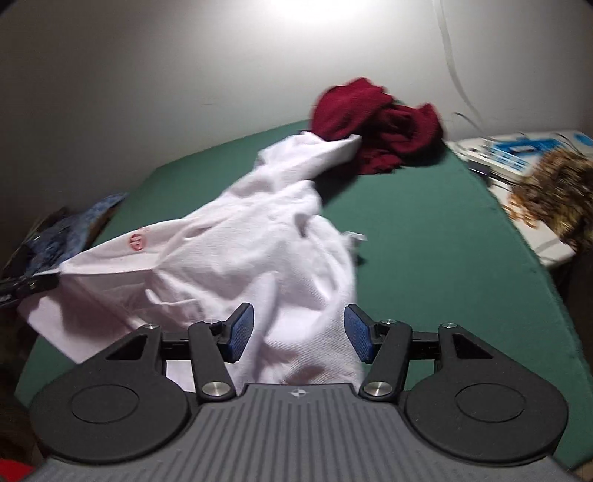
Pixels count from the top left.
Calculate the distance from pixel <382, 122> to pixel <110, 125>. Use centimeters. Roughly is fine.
89 centimeters
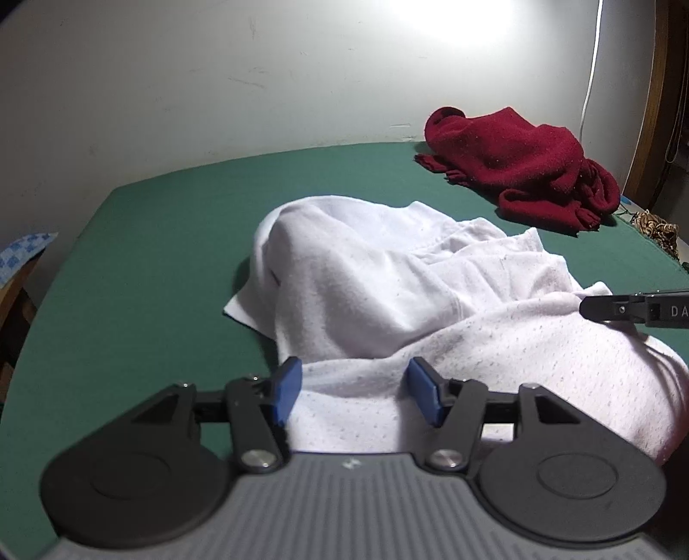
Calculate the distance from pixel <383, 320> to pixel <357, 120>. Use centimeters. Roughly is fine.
49 centimeters
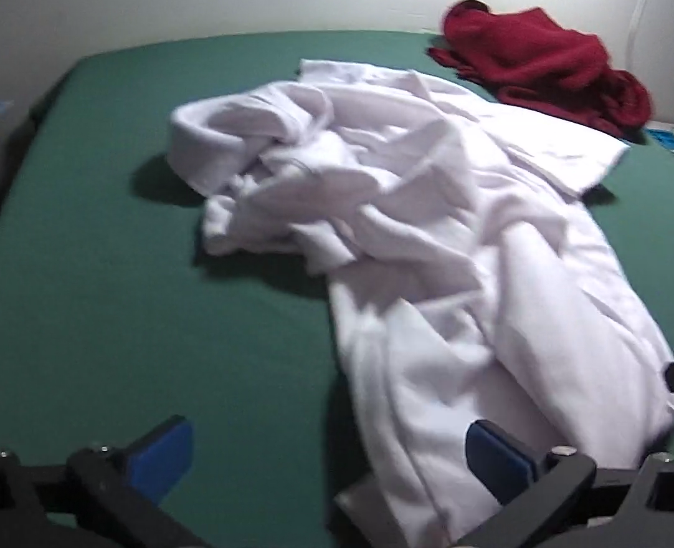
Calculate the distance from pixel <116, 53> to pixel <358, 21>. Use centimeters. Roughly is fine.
39 centimeters
